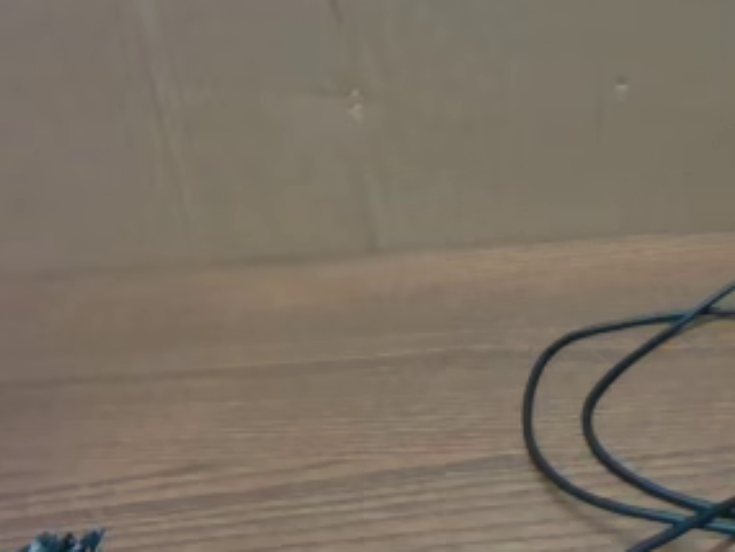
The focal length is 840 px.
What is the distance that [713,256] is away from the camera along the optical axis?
54.9 cm

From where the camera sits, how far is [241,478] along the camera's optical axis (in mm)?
433

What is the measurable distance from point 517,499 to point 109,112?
1.481 ft

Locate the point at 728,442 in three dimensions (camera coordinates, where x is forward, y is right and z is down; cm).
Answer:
(37.5, 17.1, 7.9)

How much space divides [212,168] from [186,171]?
2.1 cm

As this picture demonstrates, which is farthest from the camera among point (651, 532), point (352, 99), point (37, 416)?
point (352, 99)

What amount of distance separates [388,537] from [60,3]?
18.49 inches

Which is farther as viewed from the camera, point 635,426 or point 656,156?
point 656,156

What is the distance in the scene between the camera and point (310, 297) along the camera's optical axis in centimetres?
61.2

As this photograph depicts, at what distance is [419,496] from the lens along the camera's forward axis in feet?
1.28

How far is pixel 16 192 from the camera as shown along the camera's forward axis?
720 mm

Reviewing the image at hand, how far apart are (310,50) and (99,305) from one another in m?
0.25

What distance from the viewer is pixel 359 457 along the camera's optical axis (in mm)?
427

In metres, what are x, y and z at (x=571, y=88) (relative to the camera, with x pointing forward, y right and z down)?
(0.577, 0.145, -0.133)

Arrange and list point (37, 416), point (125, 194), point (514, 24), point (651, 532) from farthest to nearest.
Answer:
point (125, 194) > point (514, 24) > point (37, 416) > point (651, 532)

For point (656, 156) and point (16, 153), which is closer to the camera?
point (656, 156)

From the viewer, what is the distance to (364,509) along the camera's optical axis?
0.39 metres

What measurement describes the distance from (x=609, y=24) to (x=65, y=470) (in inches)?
16.89

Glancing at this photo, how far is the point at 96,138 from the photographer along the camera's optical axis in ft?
2.24

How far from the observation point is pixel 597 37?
55.8cm

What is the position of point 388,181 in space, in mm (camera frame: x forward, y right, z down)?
(640, 18, -71)

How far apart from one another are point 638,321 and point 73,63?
451mm

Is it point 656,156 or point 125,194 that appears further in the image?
point 125,194
